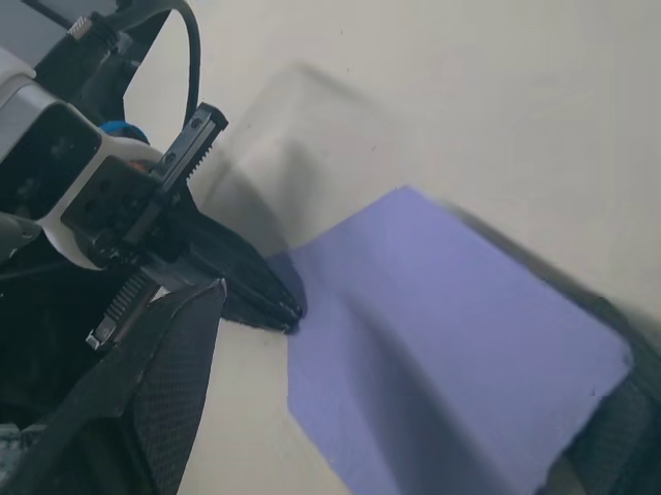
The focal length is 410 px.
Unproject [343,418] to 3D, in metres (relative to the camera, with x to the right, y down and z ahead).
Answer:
(0.004, 0.052, 0.120)

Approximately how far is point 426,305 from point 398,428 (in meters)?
0.03

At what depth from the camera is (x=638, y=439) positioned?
2.44 inches

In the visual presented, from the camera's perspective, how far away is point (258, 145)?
0.22 metres

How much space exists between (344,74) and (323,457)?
16.2 centimetres

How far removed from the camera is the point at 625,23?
0.11 metres

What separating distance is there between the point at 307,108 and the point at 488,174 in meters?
0.11

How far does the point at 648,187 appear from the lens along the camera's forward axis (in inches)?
3.62

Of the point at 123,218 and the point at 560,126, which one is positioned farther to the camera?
the point at 123,218

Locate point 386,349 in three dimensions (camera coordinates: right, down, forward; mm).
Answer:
(16, 30, 116)

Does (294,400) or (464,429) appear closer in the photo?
(464,429)

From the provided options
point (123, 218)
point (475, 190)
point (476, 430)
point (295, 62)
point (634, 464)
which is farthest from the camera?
point (295, 62)

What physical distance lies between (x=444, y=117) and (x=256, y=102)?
0.446 feet

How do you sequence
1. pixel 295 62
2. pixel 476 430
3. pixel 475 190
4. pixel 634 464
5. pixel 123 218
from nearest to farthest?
pixel 634 464
pixel 476 430
pixel 475 190
pixel 123 218
pixel 295 62

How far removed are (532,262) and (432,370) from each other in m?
0.04

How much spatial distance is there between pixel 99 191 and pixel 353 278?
109 mm

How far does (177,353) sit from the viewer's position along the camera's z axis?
73 millimetres

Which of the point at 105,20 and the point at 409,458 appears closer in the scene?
the point at 409,458

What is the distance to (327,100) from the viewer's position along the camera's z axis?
19.4cm

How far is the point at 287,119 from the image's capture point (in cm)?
21.3

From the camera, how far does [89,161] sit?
0.15m

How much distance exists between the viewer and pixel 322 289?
15.0 centimetres

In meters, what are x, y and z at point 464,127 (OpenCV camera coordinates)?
(0.044, -0.039, 0.134)
